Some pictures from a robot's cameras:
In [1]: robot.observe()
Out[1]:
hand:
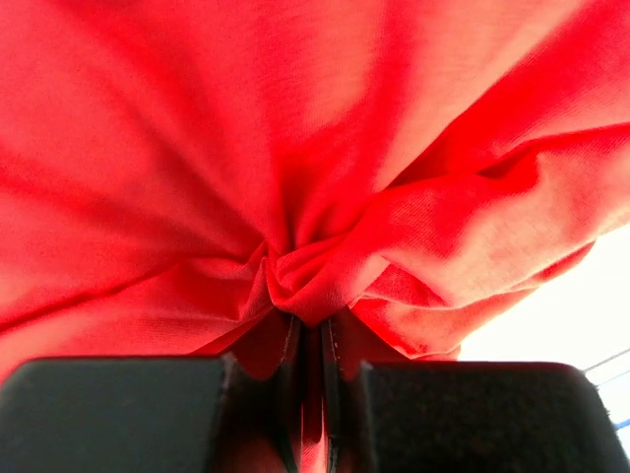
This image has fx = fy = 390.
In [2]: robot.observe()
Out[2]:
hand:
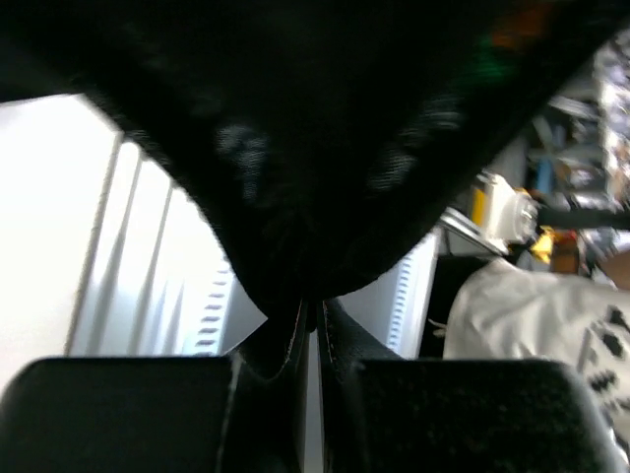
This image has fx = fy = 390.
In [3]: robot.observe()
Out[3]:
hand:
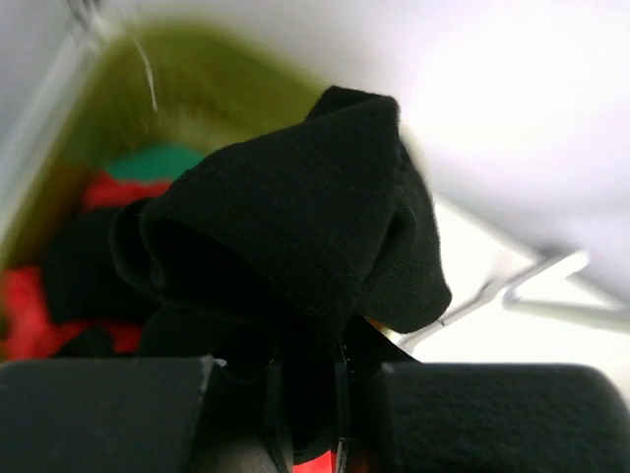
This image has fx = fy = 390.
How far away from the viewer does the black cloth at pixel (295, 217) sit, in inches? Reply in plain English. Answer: The scene depth at the black cloth at pixel (295, 217) is 3.9 inches.
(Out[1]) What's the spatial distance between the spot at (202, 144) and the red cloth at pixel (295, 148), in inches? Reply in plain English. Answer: Going straight from the spot at (202, 144) to the red cloth at pixel (295, 148) covers 1.0 inches.
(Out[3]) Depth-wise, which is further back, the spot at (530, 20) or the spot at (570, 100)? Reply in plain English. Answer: Comparing the spot at (570, 100) and the spot at (530, 20), the more distant object is the spot at (570, 100).
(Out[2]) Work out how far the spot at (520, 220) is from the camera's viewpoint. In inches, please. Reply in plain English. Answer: The spot at (520, 220) has a depth from the camera of 37.3 inches.
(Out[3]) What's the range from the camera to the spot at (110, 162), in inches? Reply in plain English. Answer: The depth of the spot at (110, 162) is 14.4 inches.
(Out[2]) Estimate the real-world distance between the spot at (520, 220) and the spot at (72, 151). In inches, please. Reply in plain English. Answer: In the real scene, the spot at (520, 220) and the spot at (72, 151) are separated by 37.8 inches, point to point.
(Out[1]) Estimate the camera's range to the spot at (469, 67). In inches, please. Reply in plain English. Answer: Along the camera's viewing axis, the spot at (469, 67) is 4.0 inches out.
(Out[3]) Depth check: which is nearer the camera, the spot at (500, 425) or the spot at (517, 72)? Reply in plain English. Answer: Of the spot at (517, 72) and the spot at (500, 425), the one nearer the lens is the spot at (500, 425).
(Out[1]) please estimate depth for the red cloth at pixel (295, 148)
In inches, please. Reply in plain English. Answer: The estimated depth of the red cloth at pixel (295, 148) from the camera is 4.3 inches.
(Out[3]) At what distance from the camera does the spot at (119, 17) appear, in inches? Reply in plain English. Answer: Measured from the camera, the spot at (119, 17) is 15.9 inches away.
